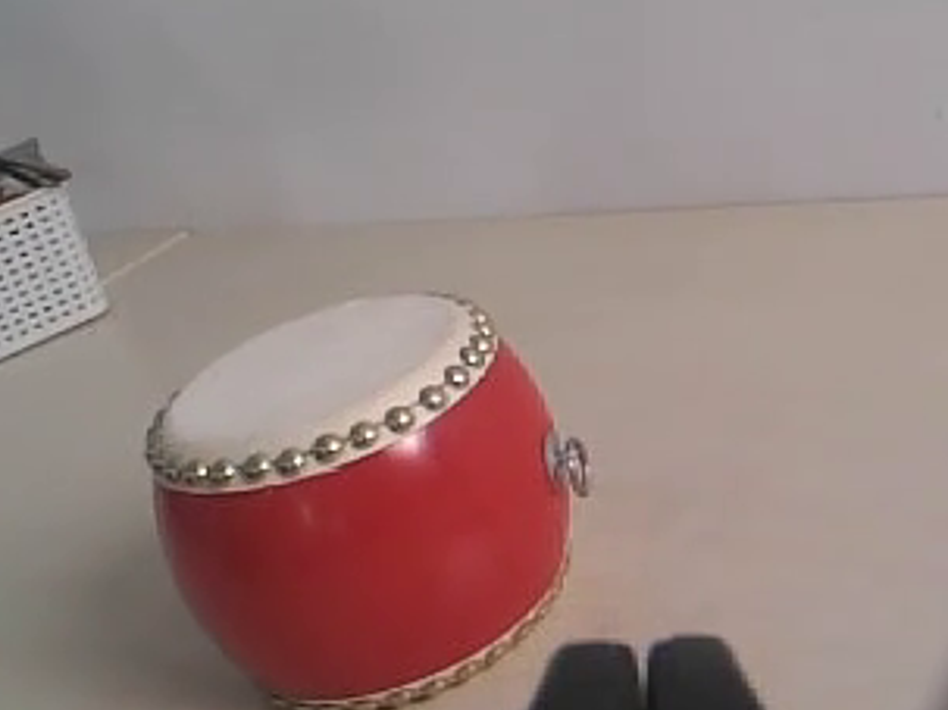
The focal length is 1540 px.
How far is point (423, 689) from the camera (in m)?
0.516
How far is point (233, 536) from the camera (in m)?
0.487
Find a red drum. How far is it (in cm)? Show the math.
Position in the image: (367, 473)
Endpoints: (198, 615), (537, 389)
Span in pixels = √((537 - 198)² + (615 - 389)²) = 407 px
Actual span ≈ 13.5 cm
Distance from the camera = focal length · actual span / span in pixels = 1540 · 13.5 / 407 = 51.1 cm
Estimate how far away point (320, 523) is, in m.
0.478
